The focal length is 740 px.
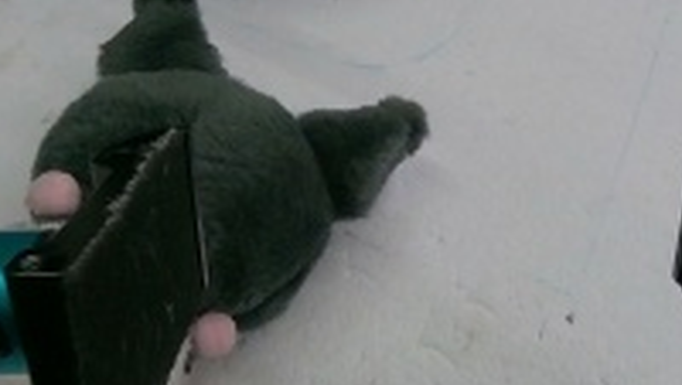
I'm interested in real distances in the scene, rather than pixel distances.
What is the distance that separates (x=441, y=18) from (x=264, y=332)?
14.5cm

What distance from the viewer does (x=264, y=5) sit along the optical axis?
0.272m

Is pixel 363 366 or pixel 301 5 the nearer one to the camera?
pixel 363 366

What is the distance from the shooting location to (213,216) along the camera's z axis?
0.498 ft

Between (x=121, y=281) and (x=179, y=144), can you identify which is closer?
(x=121, y=281)

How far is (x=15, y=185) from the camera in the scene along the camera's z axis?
8.26 inches

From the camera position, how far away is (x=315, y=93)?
0.802 ft

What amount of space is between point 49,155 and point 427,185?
10.9 cm

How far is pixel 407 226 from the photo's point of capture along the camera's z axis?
21.2 centimetres

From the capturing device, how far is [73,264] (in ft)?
0.245

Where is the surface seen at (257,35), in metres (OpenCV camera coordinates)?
(-0.028, -0.054, 0.260)

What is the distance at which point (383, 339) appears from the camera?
0.188 metres

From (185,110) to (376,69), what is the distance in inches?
4.20

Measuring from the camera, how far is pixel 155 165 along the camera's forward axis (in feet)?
0.319

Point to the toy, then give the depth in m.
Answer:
[240, 192], 0.155 m

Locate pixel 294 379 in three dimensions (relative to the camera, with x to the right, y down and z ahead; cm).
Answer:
(-1.1, 4.5, 17.9)

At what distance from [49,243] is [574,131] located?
0.198m

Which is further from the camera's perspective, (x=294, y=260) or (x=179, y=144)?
(x=294, y=260)
